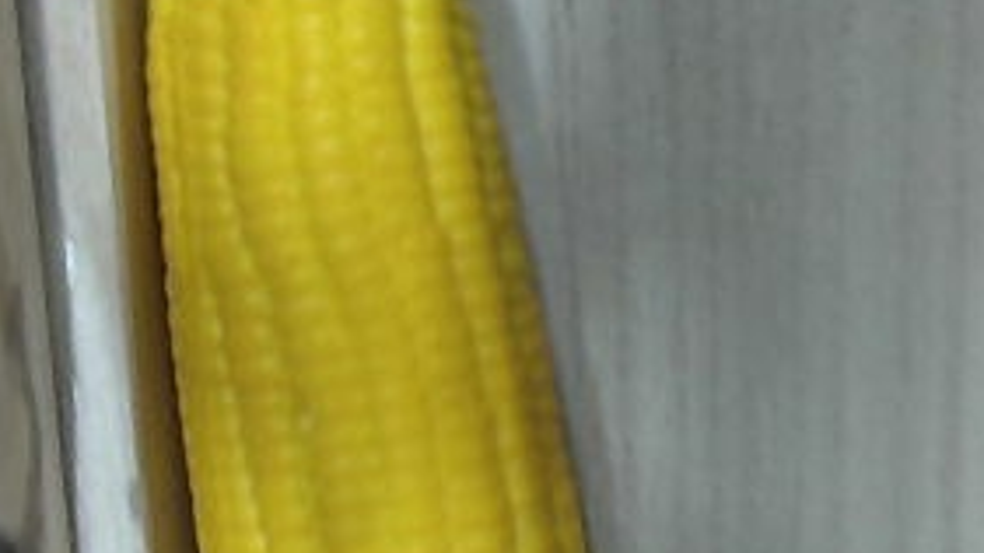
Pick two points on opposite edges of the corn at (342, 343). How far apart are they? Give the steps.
Real size ≈ 4.7 cm
Opposite edges: (179, 373), (538, 309)
Size in pixels = √((538 - 179)² + (373 - 309)²) = 365 px
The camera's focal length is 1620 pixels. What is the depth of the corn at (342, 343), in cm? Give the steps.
Depth = focal length · real size / size in pixels = 1620 · 4.7 / 365 = 20.9 cm
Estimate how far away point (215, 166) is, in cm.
19.6
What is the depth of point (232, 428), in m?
0.20
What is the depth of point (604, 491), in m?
0.24
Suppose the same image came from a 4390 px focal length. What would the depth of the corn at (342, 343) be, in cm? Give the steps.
Depth = focal length · real size / size in pixels = 4390 · 4.7 / 365 = 56.5 cm
